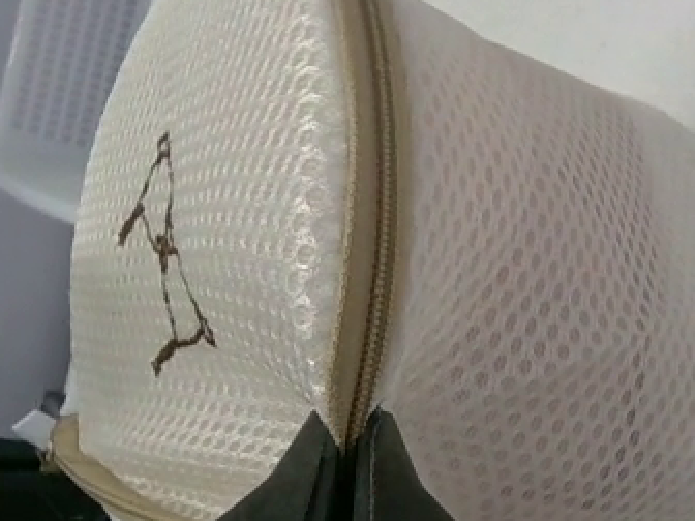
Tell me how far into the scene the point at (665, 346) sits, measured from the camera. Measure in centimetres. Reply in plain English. The camera is separated from the point at (665, 346) by 16.7cm.
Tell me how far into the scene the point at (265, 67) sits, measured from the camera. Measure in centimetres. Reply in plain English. The camera is separated from the point at (265, 67) by 15.6cm.
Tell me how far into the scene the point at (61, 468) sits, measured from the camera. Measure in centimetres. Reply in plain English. The camera is separated from the point at (61, 468) by 23.8cm.
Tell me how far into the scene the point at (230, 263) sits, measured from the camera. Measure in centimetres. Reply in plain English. The camera is separated from the point at (230, 263) by 16.0cm.
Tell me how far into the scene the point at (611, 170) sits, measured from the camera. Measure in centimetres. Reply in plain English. The camera is separated from the point at (611, 170) by 17.4cm.
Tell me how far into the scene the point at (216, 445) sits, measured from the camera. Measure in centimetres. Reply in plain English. The camera is separated from the point at (216, 445) by 17.1cm.
